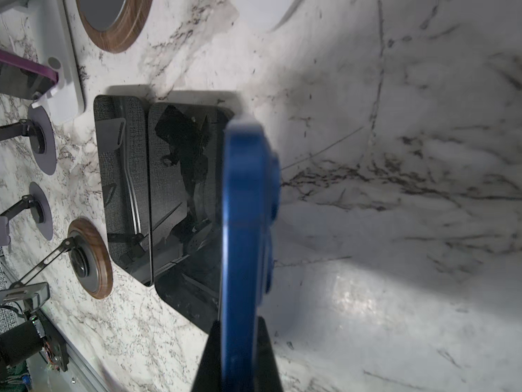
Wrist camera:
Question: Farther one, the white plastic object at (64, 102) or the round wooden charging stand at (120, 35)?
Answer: white plastic object

